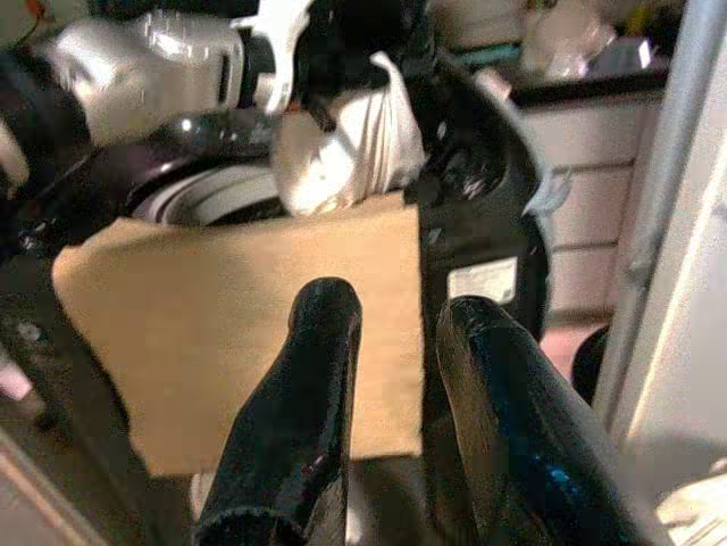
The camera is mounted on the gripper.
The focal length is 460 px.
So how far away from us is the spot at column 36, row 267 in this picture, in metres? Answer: About 0.42 metres.
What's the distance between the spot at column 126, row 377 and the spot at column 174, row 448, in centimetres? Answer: About 10 centimetres.
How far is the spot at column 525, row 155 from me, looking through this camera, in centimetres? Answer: About 41 centimetres.
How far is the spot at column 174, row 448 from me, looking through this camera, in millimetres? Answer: About 500 millimetres.
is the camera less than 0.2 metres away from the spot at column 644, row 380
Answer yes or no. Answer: No.
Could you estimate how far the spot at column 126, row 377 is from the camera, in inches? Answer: About 18 inches.
